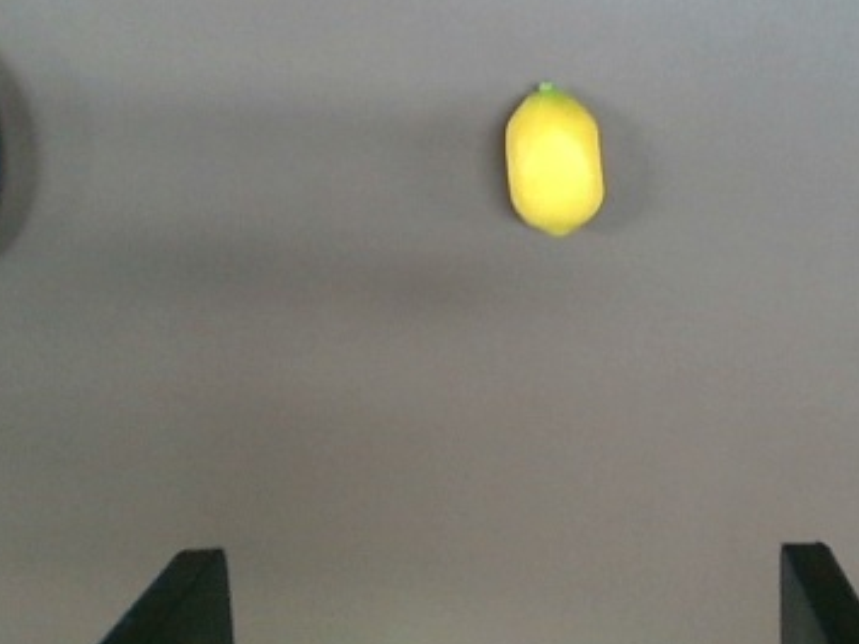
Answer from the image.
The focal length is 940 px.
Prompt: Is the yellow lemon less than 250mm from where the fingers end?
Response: No.

